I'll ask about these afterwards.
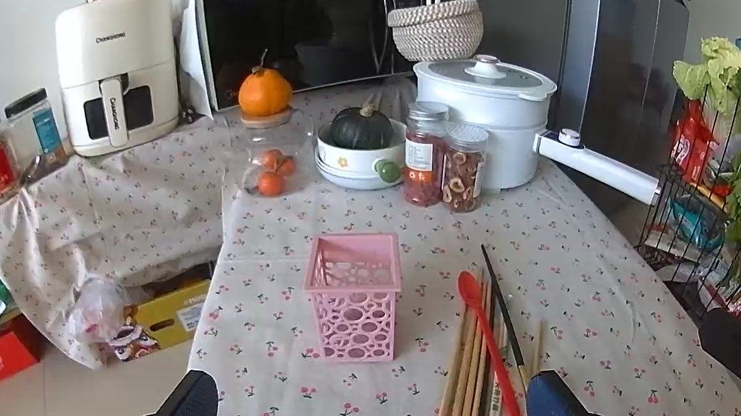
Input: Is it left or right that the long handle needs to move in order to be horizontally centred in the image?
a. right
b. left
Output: b
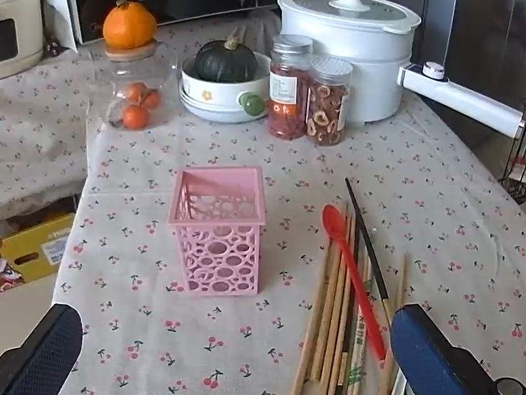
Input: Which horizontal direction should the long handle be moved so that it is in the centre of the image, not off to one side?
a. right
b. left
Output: b
